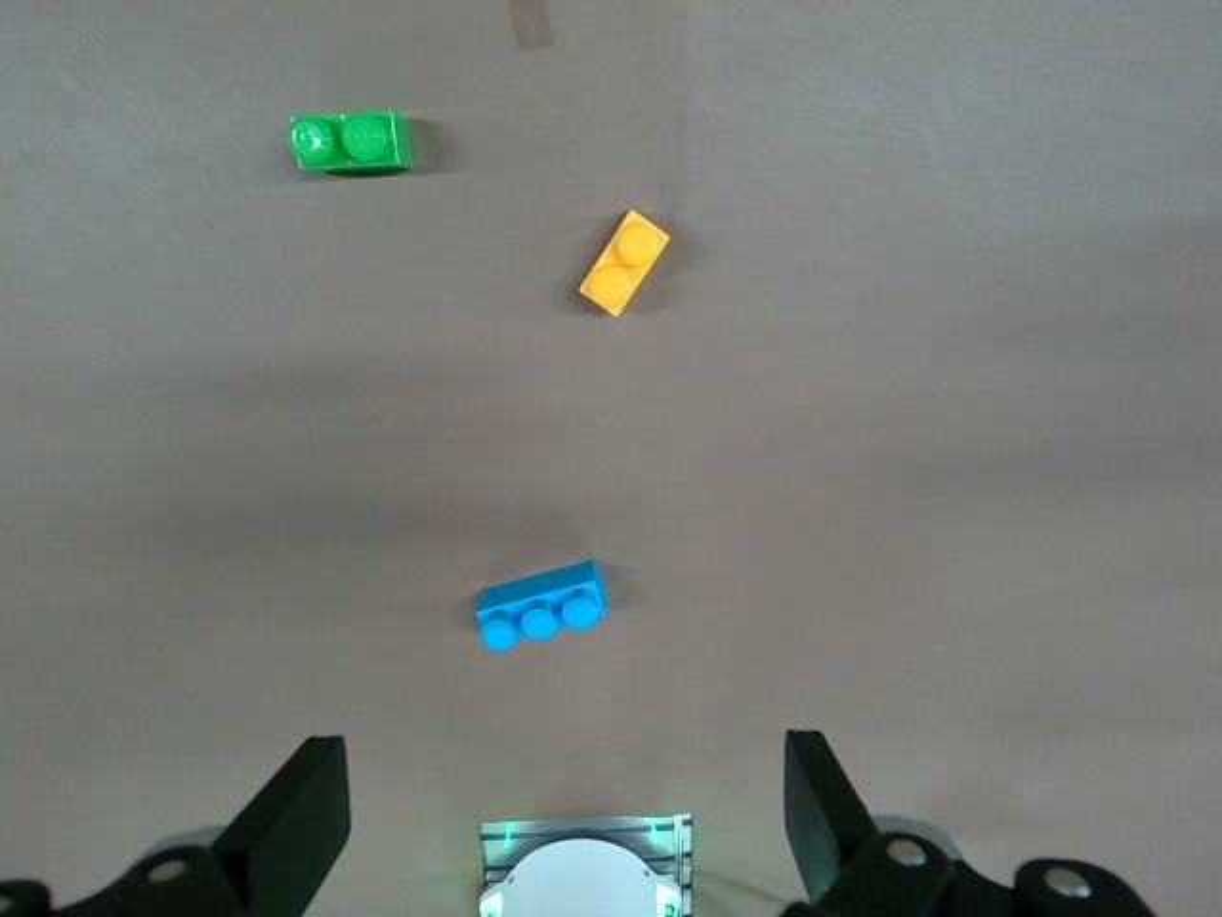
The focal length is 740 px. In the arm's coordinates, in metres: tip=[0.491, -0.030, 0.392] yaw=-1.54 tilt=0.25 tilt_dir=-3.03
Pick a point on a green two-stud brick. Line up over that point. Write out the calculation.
Green two-stud brick: pixel (350, 142)
Spot straight below the gripper: (590, 369)
Offset right in the picture: about -0.139 m
Offset up in the picture: about 0.152 m
Picture right, in the arm's axes = (cos(yaw), sin(yaw)) = (cos(-1.54), sin(-1.54)) = (0.031, -1.000)
Picture up, in the arm's axes = (-sin(yaw), cos(yaw)) = (1.000, 0.031)
Move = offset right * picture right + offset up * picture up = -0.139 * (0.031, -1.000) + 0.152 * (1.000, 0.031) = (0.148, 0.144) m
New position = tip + move = (0.491, -0.030) + (0.148, 0.144) = (0.639, 0.114) m
Length of the move = sqrt(0.148^2 + 0.144^2) = 0.206 m
Already lined up (within 0.02 m)? 0.206 >= 0.02, so no
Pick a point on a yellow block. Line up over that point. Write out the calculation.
Yellow block: pixel (638, 239)
Spot straight below the gripper: (590, 369)
Offset right in the picture: about 0.034 m
Offset up in the picture: about 0.093 m
Picture right, in the arm's axes = (cos(yaw), sin(yaw)) = (cos(-1.54), sin(-1.54)) = (0.031, -1.000)
Picture up, in the arm's axes = (-sin(yaw), cos(yaw)) = (1.000, 0.031)
Move = offset right * picture right + offset up * picture up = 0.034 * (0.031, -1.000) + 0.093 * (1.000, 0.031) = (0.094, -0.031) m
New position = tip + move = (0.491, -0.030) + (0.094, -0.031) = (0.585, -0.061) m
Length of the move = sqrt(0.094^2 + (-0.031)^2) = 0.099 m
Already lined up (within 0.02 m)? 0.099 >= 0.02, so no
